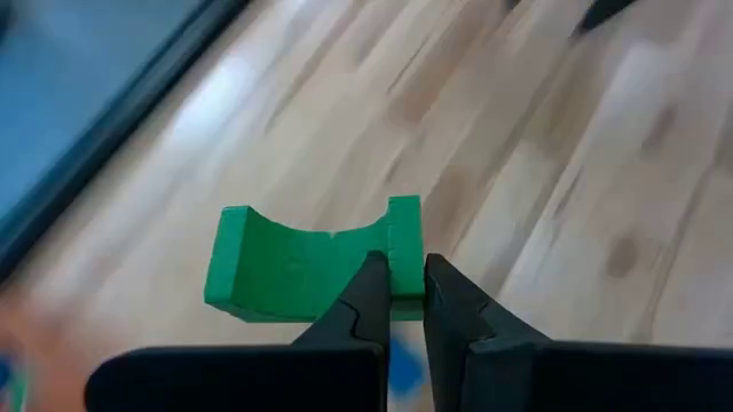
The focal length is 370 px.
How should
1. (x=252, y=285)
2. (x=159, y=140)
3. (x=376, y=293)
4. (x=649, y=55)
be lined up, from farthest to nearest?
(x=159, y=140) → (x=649, y=55) → (x=252, y=285) → (x=376, y=293)

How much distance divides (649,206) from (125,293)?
1.513 ft

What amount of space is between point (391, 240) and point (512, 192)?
0.24 metres

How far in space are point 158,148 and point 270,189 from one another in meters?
0.15

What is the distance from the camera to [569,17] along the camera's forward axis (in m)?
0.37

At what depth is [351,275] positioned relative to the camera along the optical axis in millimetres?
120

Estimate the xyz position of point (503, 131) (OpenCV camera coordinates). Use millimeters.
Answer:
(122, -72, 338)

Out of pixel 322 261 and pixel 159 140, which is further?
pixel 159 140

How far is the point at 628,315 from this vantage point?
26.5 cm

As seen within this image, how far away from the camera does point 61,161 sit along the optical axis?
0.41 meters

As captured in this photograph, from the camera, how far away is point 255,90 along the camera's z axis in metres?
0.41

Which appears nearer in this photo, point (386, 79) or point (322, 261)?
point (322, 261)

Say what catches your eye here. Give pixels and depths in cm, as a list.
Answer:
- green arch block (403, 235): 10.6 cm
- green arch-shaped block (304, 263): 12.6 cm

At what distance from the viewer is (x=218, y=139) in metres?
0.39

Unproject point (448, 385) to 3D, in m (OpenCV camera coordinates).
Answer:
(0.017, 0.037, 0.077)

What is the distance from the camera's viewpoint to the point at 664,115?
31.6cm

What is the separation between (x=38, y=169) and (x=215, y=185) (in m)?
0.23

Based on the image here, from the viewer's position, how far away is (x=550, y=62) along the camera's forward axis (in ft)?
1.17
